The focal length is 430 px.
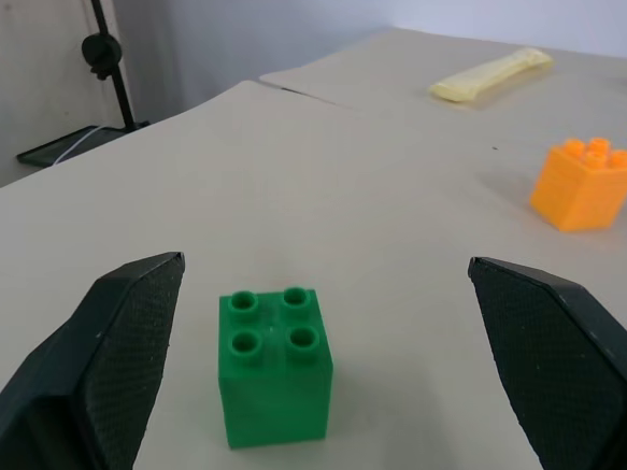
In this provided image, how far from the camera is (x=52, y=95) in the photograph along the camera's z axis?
0.83 metres

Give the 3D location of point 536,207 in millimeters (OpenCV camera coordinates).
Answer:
(132, -17, 255)

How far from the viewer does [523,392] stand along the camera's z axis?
0.08 m

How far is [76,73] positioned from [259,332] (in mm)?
933

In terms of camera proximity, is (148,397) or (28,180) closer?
(148,397)

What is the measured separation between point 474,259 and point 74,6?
986 millimetres

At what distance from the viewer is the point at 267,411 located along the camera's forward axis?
0.12 m

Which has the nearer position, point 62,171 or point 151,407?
point 151,407

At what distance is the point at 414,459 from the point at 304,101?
1.164ft

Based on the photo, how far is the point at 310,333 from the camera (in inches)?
4.68

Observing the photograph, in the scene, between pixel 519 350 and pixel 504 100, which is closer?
pixel 519 350

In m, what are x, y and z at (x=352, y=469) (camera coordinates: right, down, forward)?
(0.012, 0.071, 0.127)

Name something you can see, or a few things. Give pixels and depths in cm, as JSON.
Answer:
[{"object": "green brick", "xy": [276, 362], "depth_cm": 11.5}]

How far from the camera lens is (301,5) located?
79.7cm

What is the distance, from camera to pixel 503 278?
9.0 cm

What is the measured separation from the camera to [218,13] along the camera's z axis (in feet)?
2.79

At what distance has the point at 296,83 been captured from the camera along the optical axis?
1.510 feet
